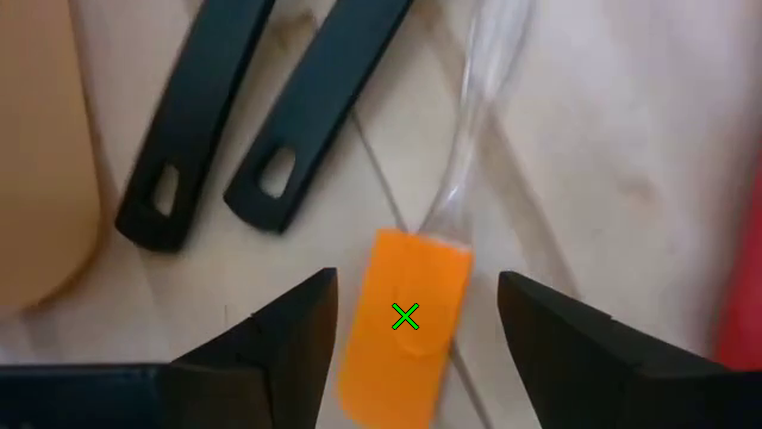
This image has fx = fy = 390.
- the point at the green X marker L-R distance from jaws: Left 3 mm
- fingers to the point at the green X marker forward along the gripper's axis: 11 mm
